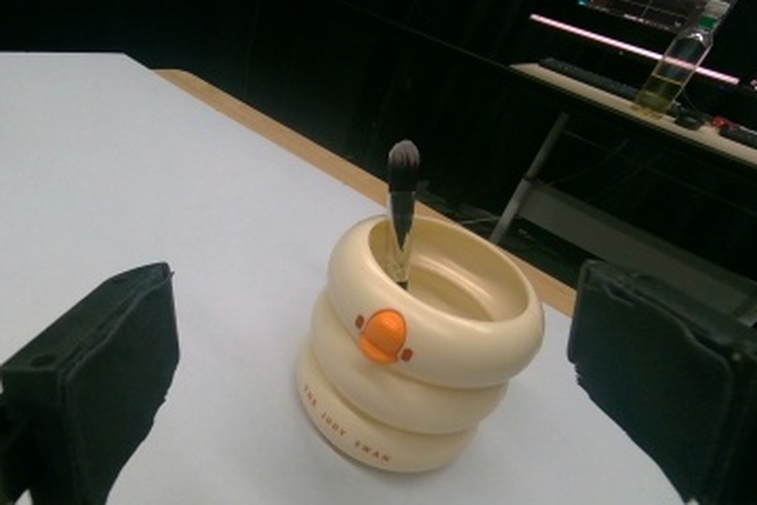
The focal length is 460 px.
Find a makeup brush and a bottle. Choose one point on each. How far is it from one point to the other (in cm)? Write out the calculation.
Makeup brush: pixel (404, 160), depth ~ 21.7 cm
Bottle: pixel (692, 45), depth ~ 101.0 cm
Gap in the image plane ~ 87.2 cm
Depth gap = 101.0 - 21.7 = 79.3 cm
Distance = sqrt(gap in the image plane**2 + depth gap**2) = sqrt(87.2**2 + 79.3**2) = 117.9 cm
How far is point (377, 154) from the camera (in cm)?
177.2
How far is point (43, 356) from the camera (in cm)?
6.0
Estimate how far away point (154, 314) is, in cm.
8.2
